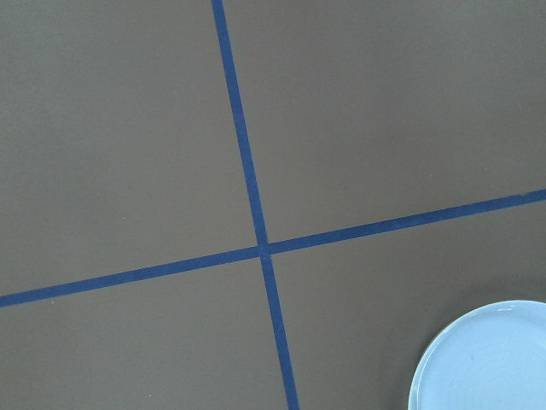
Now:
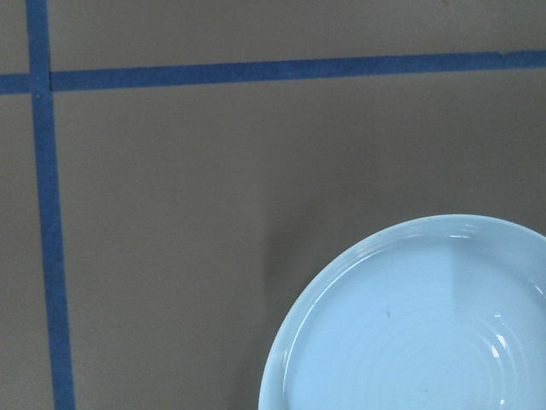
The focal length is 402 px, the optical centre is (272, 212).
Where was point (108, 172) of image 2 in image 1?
[305, 293]
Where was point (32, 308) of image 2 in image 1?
[273, 371]
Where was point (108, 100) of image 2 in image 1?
[300, 255]
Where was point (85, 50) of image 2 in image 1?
[285, 230]
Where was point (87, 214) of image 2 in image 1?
[296, 318]
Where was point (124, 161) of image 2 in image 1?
[312, 286]
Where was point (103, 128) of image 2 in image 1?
[299, 270]
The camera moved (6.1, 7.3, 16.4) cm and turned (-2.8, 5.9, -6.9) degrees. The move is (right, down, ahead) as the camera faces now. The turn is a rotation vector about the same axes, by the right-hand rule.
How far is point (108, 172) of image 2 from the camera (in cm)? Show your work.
Same point in image 1: (305, 293)
Lens distortion: small
Without the rotation = (305, 293) rotated by (2.8, -5.9, 6.9) degrees = (255, 273)
Disparity in x = 255 - 108 = 147 px
Pixels from centre = 255 - 272 = -17 px
Depth = (focal length * move right - pixels from centre * move ahead) / disparity = (402 * 6.1 - (-17) * 16.4) / 147 = (2452.2 - (-278.8)) / 147 = 2731 / 147 = 18.6 cm
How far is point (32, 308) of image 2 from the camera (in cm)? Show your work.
Same point in image 1: (273, 371)
Lens distortion: small
Without the rotation = (273, 371) rotated by (2.8, -5.9, 6.9) degrees = (214, 346)
Disparity in x = 214 - 32 = 182 px
Pixels from centre = 214 - 272 = -58 px
Depth = (focal length * move right - pixels from centre * move ahead) / disparity = (402 * 6.1 - (-58) * 16.4) / 182 = (2452.2 - (-951.2)) / 182 = 3403.4 / 182 = 18.7 cm
